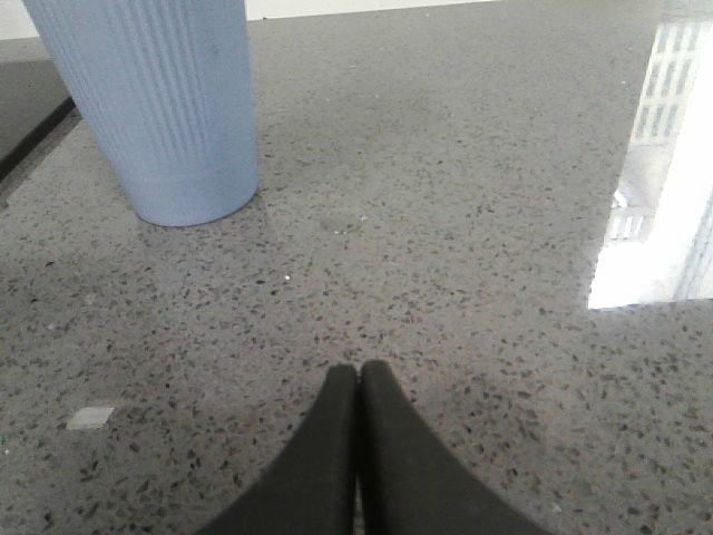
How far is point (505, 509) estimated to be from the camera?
0.065 meters

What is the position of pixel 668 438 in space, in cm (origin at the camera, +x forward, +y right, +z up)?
(14.2, 7.9, -4.7)

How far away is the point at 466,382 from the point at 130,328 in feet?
0.369

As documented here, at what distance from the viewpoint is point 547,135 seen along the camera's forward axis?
0.284 m

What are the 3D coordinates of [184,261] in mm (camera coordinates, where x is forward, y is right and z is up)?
(214, -69, -2)

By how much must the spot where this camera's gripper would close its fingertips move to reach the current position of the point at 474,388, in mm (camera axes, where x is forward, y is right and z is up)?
(40, 32, -6)

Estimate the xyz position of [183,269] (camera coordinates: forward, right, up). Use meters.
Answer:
(0.210, -0.068, -0.005)

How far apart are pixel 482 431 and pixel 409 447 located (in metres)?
0.073

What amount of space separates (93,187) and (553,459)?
0.235 meters

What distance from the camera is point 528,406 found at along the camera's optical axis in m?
0.152

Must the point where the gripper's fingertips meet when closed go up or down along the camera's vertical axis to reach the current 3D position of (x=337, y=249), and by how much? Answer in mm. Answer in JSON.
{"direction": "up", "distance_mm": 35}

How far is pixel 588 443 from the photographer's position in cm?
14.2

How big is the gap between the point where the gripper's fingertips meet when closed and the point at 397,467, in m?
0.042

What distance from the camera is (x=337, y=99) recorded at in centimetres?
34.2

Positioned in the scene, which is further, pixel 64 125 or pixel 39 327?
pixel 64 125

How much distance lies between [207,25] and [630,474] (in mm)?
184

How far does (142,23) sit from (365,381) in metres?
0.140

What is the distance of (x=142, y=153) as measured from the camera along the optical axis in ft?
0.681

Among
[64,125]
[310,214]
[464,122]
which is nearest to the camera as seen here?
[310,214]

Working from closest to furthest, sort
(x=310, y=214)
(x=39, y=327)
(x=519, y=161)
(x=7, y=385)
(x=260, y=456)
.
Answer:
(x=260, y=456)
(x=7, y=385)
(x=39, y=327)
(x=310, y=214)
(x=519, y=161)

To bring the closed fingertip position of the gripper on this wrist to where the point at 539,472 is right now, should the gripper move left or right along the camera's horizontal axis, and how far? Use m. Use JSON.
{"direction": "right", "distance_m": 0.044}

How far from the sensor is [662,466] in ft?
0.445

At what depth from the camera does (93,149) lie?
0.303 meters

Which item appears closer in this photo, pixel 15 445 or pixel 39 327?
pixel 15 445

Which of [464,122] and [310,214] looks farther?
[464,122]

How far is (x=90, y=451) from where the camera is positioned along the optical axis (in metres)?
0.148

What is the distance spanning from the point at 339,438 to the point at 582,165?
21.6 centimetres
